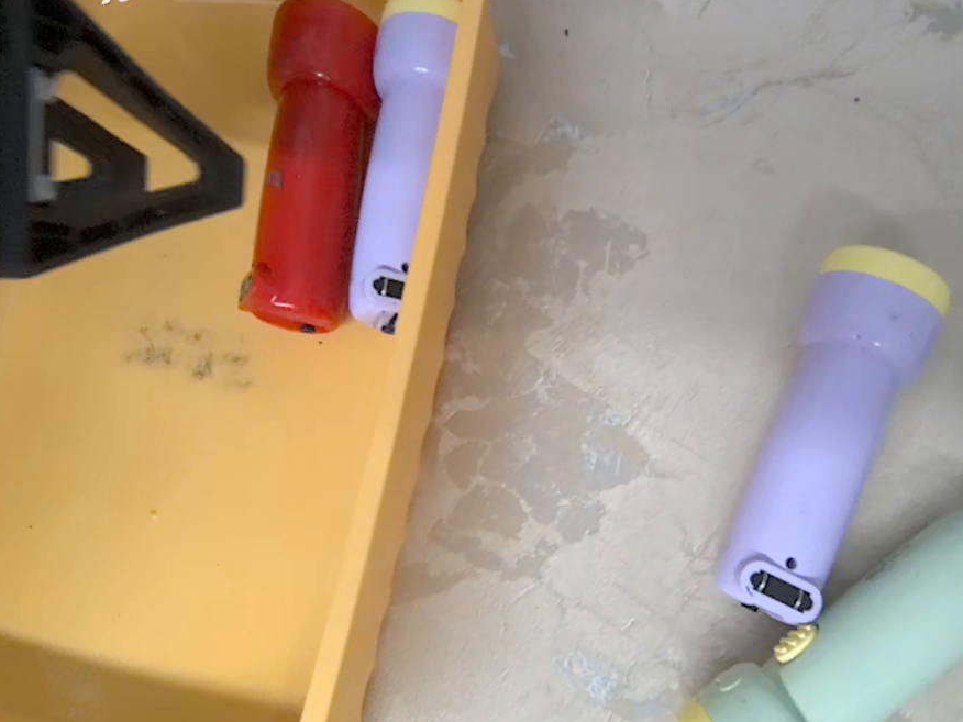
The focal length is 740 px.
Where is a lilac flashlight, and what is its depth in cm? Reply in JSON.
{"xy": [878, 301], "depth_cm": 24.7}
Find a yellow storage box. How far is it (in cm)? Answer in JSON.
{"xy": [28, 580], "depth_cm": 31.8}
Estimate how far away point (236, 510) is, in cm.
31.2
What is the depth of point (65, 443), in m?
0.328
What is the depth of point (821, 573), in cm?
24.9
